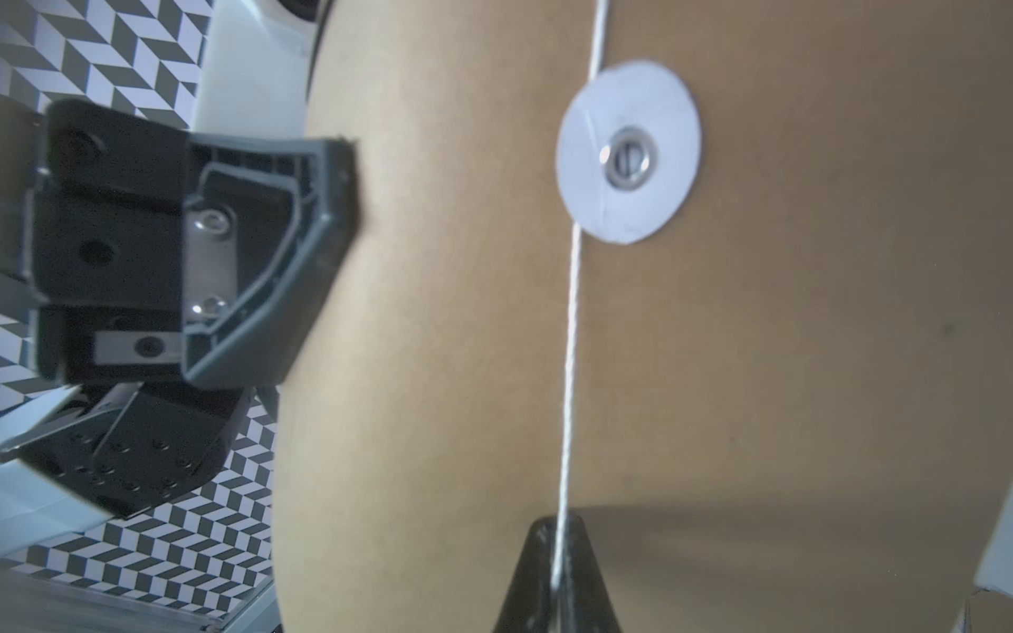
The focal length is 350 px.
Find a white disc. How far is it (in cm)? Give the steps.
Position in the image: (634, 108)
Endpoints: (556, 152), (700, 152)
Apparent size = 700 - 556 = 144 px
Physical size ≈ 2.5 cm
Depth = focal length × physical size / apparent size = 350 × 2.5 / 144 = 6.1 cm
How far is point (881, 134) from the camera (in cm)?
6.0
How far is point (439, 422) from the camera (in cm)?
8.4
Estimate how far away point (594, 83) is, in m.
0.063
